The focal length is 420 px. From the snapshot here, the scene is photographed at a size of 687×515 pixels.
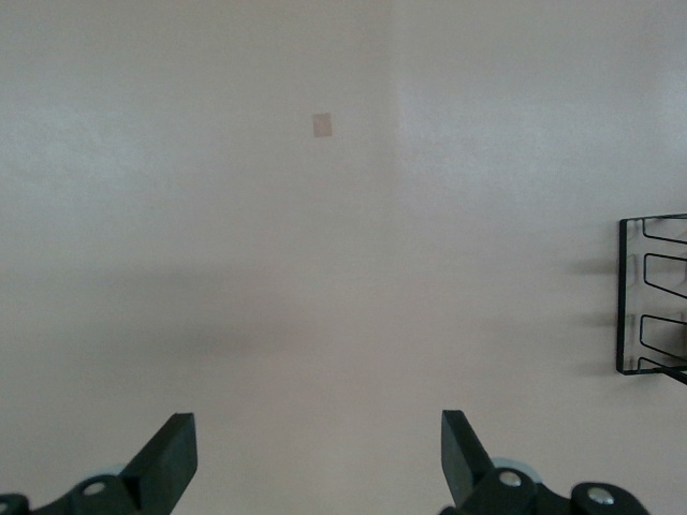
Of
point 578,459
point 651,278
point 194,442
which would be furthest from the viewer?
point 578,459

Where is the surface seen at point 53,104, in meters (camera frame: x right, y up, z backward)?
(-0.383, 0.205, -0.537)

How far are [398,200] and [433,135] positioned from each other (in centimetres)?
9.6

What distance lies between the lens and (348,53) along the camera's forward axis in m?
0.534

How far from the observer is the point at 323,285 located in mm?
578

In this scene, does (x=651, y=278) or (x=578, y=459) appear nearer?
(x=651, y=278)

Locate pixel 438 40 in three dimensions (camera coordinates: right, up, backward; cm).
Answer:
(11.8, 28.7, -53.4)

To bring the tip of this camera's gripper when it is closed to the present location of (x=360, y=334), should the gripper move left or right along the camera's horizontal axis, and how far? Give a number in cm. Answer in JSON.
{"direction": "right", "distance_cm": 2.9}

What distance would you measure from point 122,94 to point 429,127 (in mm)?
404

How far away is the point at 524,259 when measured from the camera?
0.578 metres

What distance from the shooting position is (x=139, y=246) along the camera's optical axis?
0.566m

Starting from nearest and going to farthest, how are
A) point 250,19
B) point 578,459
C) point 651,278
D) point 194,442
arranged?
point 194,442 < point 250,19 < point 651,278 < point 578,459

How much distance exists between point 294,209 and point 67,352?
1.259 feet

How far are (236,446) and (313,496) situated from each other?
139 mm

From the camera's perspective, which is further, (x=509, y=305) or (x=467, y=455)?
(x=509, y=305)

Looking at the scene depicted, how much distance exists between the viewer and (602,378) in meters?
0.604

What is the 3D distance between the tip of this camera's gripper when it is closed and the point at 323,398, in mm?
459

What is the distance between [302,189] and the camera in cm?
55.9

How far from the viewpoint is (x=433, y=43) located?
1.754ft

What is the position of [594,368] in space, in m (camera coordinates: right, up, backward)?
(0.361, -0.155, -0.602)

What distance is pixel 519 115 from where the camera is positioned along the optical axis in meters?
0.550

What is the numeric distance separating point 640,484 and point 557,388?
0.207 metres

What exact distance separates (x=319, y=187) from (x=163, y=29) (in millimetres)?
280

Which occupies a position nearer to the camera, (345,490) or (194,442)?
(194,442)

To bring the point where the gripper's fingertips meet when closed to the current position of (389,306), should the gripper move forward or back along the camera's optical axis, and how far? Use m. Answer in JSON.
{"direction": "forward", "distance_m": 0.420}

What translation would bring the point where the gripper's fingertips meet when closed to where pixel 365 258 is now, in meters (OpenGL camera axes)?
(0.036, 0.068, -0.409)

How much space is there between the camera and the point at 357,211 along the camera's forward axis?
1.851 ft
